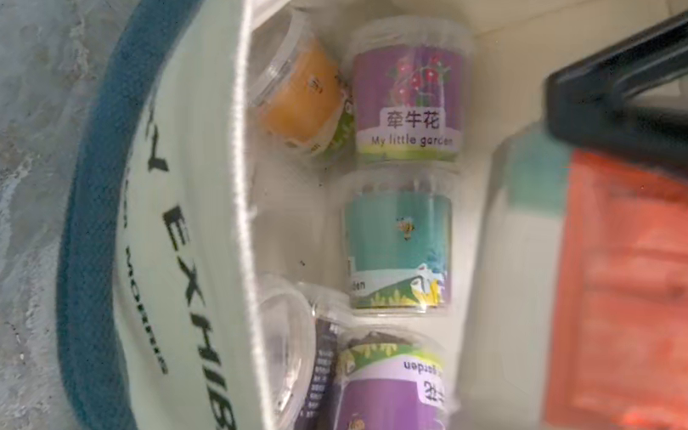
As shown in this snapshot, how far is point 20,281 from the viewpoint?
0.959 feet

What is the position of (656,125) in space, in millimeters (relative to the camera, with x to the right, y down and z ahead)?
(69, -19, 133)

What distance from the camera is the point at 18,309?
11.34 inches

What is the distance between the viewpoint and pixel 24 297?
0.290 meters

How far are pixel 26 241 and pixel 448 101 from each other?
234 mm

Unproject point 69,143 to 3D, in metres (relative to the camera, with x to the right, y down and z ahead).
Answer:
(-0.162, -0.039, 0.321)

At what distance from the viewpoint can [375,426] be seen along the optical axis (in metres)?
0.254

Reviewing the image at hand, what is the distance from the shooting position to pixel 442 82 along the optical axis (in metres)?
0.283

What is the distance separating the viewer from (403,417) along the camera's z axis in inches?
10.02

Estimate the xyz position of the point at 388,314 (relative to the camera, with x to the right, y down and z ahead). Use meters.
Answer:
(0.020, 0.045, 0.282)

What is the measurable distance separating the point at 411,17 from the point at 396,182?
0.077 metres

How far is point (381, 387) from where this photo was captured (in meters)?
0.260

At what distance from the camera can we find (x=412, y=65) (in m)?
0.282

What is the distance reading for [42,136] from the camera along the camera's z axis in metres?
0.319
